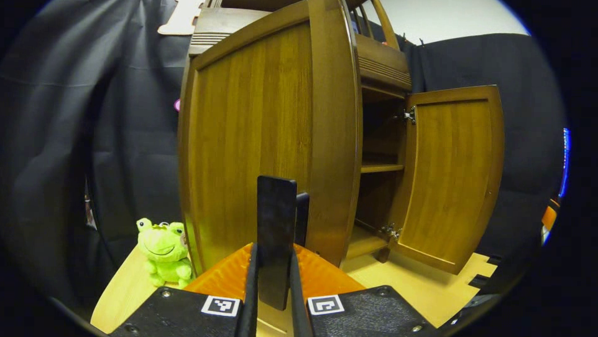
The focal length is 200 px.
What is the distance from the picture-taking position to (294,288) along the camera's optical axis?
3.07 inches

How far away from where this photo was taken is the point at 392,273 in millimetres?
510

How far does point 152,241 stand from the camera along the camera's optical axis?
33.6 cm

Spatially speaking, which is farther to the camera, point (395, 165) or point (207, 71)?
point (395, 165)

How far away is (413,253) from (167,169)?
0.857 m

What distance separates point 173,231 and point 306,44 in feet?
1.625

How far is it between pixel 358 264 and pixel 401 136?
0.476 m

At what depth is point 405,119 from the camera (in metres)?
0.475

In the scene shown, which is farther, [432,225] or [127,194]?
[127,194]

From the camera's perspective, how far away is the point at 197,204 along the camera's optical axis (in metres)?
0.271

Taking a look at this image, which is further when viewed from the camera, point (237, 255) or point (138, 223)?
point (138, 223)

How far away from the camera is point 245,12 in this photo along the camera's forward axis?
10.53 inches

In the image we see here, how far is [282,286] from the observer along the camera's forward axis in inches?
4.24

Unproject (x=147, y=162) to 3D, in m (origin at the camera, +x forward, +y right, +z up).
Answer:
(0.555, -0.535, 0.015)

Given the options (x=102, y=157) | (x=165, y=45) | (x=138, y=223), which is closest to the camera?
(x=138, y=223)

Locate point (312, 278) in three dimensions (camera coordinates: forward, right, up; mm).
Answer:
(88, 9, -64)

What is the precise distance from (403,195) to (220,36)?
2.008 feet

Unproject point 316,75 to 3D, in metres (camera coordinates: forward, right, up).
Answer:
(0.127, 0.015, 0.074)

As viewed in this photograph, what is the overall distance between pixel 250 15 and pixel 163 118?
20.00 inches

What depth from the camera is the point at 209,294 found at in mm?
64

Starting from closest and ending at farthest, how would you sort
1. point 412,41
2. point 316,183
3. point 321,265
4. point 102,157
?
point 321,265
point 316,183
point 102,157
point 412,41

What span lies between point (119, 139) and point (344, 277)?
0.753m

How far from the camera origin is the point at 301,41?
13.2 centimetres
